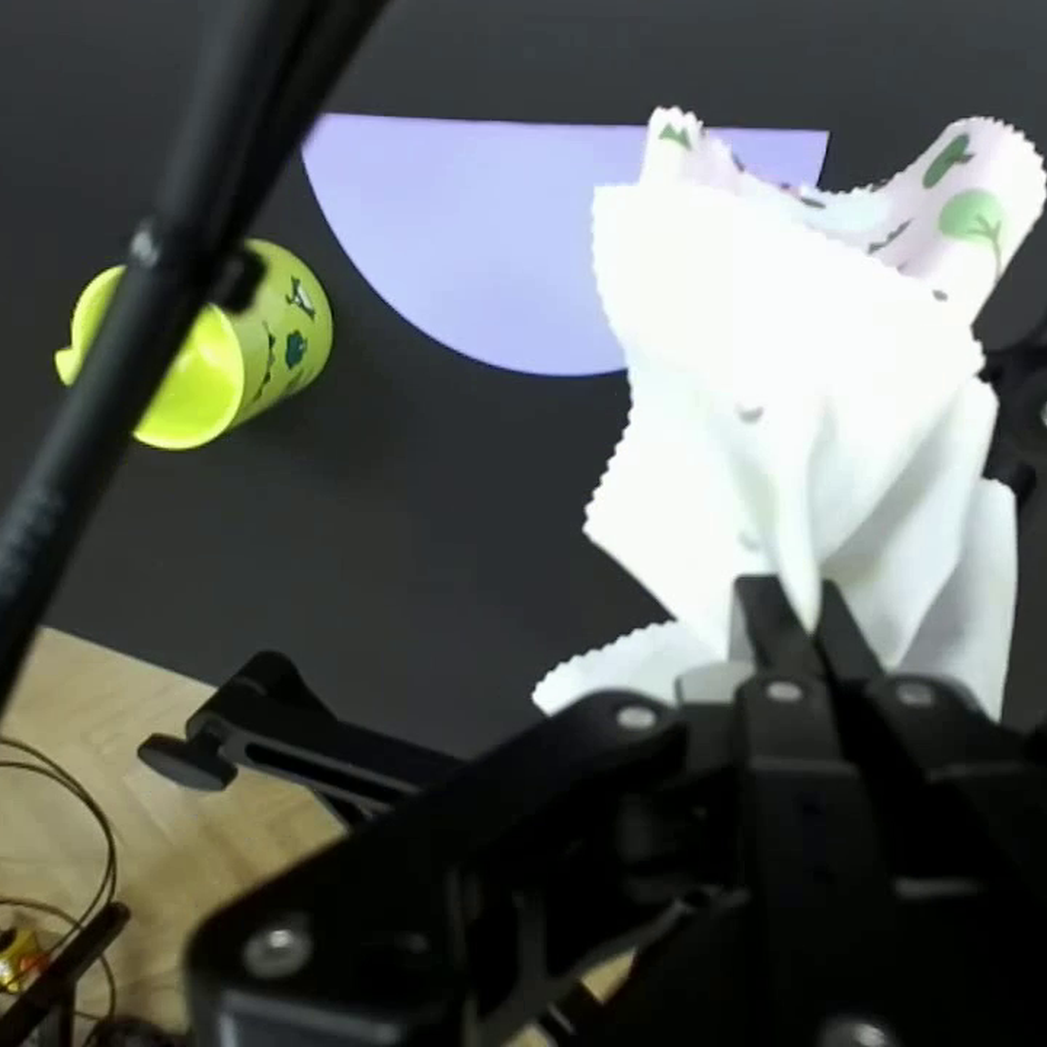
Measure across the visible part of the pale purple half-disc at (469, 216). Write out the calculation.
Real size ~ 11.4 cm
Opposite edges: (464, 354), (474, 120)
Size in the image = sqrt((474 - 464)**2 + (354 - 120)**2) = 234 px
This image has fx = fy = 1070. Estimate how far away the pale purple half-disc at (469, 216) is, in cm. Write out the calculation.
Distance from the camera = focal length * real size / size in the image = 1070 * 11.4 / 234 = 52.1 cm
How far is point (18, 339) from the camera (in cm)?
61.6
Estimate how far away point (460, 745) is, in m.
0.66
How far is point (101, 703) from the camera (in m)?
1.79
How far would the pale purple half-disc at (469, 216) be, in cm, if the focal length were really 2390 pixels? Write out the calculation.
Distance from the camera = focal length * real size / size in the image = 2390 * 11.4 / 234 = 116.4 cm
